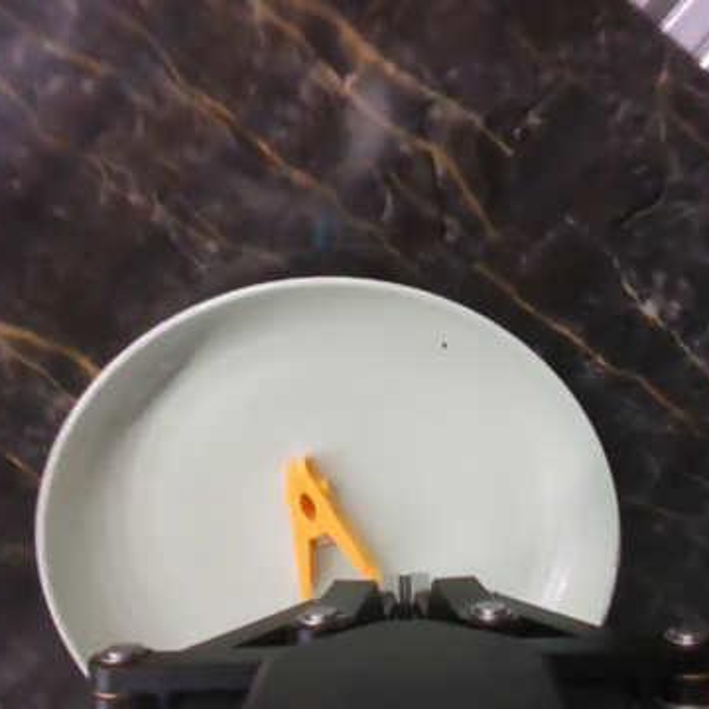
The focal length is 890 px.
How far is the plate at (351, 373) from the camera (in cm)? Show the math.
Actual size: about 18.3 cm
Opposite edges: (42, 485), (596, 437)
Apparent size = sqrt((596 - 42)^2 + (485 - 437)^2) = 556 px
Distance = focal length * actual size / apparent size = 890 * 18.3 / 556 = 29.3 cm
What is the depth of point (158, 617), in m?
0.33
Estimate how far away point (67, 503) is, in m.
0.30
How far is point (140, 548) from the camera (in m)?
0.33
